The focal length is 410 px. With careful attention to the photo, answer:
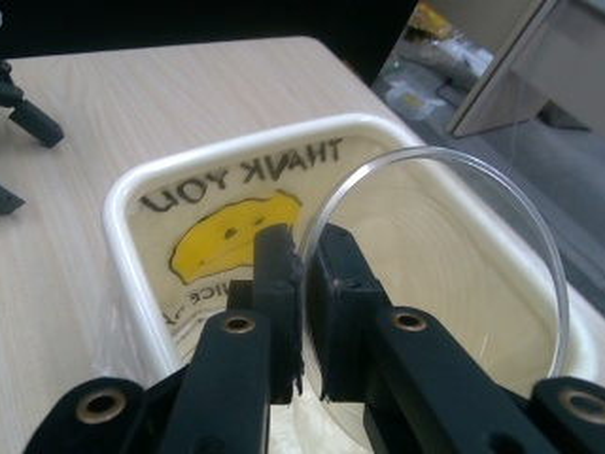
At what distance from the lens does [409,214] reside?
0.22m

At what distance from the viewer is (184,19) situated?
1.01m

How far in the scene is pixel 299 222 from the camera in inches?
10.37

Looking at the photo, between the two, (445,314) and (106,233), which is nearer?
(106,233)

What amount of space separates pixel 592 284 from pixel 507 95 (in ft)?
2.47

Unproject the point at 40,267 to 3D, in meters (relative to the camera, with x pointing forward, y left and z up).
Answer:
(0.273, 0.185, -0.029)

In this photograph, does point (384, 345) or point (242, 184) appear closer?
point (384, 345)

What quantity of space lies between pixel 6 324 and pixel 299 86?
38.9 centimetres

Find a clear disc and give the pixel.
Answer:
[439,256]

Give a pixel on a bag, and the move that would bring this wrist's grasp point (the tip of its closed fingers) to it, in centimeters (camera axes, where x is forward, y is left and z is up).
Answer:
(235, 231), offset (11.8, 3.6, 0.4)

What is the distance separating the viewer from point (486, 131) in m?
1.81

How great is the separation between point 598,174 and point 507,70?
0.69 meters

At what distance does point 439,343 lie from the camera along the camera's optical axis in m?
0.07

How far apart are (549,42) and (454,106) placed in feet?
1.54

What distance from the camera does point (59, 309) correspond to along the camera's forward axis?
26.0 cm

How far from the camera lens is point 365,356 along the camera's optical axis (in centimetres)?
8.0

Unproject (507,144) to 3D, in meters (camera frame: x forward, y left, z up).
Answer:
(1.793, -0.846, 0.342)

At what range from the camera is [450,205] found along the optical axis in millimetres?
204

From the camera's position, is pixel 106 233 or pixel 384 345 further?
pixel 106 233
